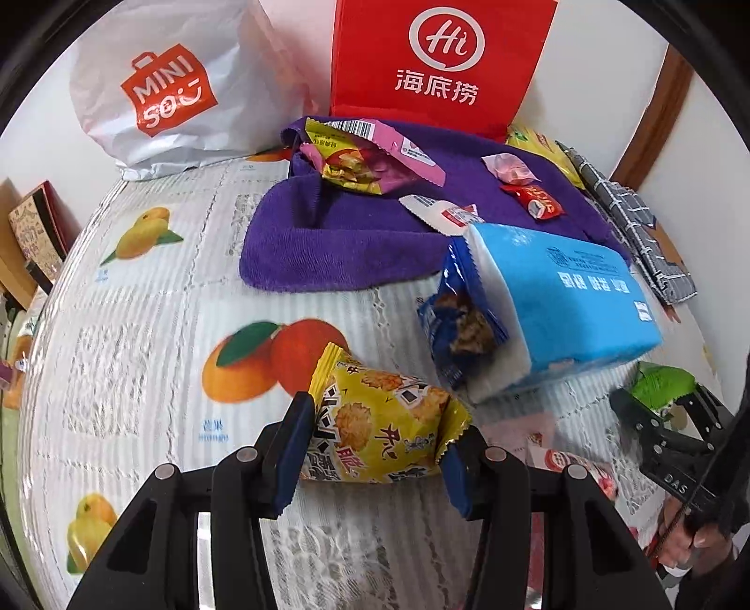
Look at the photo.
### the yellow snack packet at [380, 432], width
About 1.8 inches across.

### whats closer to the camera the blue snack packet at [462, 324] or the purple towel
the blue snack packet

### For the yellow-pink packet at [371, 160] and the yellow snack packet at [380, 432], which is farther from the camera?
The yellow-pink packet is farther.

